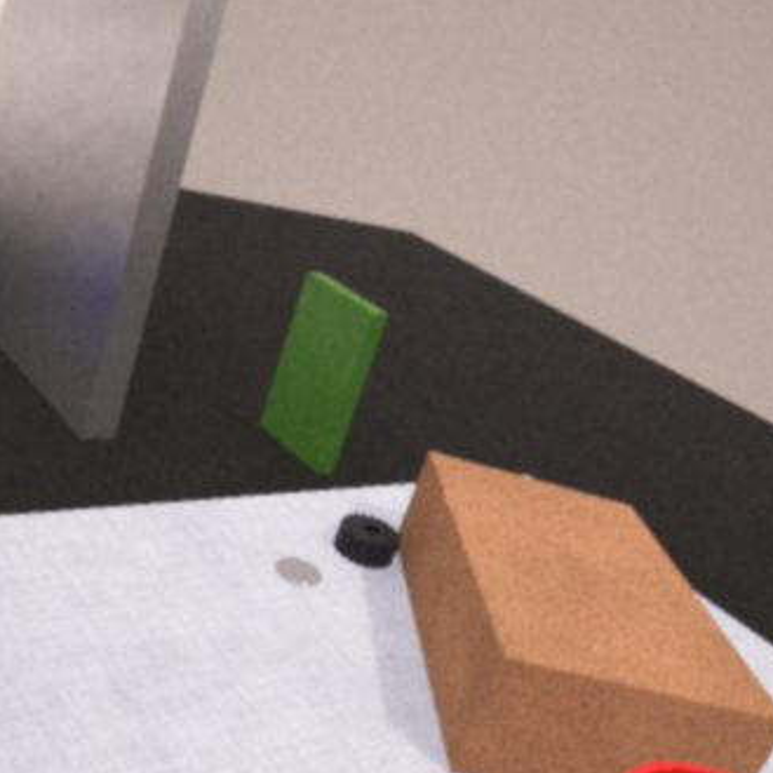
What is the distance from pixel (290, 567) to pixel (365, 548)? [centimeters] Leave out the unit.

4.5

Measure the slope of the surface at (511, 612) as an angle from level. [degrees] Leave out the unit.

0

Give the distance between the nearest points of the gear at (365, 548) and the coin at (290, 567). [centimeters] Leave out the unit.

2.5

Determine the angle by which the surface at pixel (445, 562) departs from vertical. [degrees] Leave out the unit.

0

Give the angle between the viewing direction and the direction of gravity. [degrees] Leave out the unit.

72

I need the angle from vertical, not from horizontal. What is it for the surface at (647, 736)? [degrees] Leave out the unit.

0

